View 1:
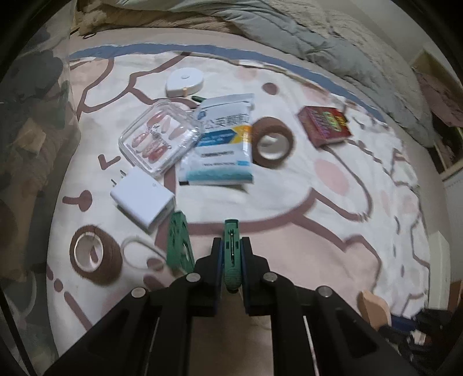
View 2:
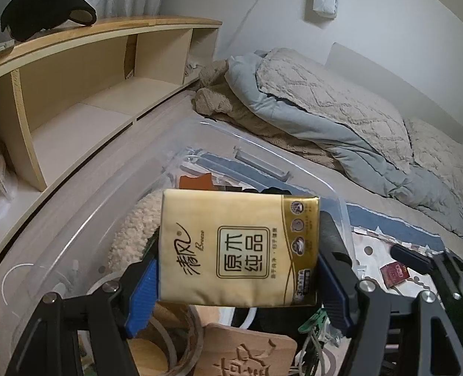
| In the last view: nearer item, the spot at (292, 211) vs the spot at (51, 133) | spot at (292, 211) |
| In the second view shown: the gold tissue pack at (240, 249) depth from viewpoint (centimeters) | 9.5 |
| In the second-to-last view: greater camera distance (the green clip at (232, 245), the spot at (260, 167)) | spot at (260, 167) |
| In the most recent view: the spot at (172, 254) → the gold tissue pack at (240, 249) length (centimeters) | 3.0 |
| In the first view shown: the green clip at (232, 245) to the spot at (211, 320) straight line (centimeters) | 6.6 |
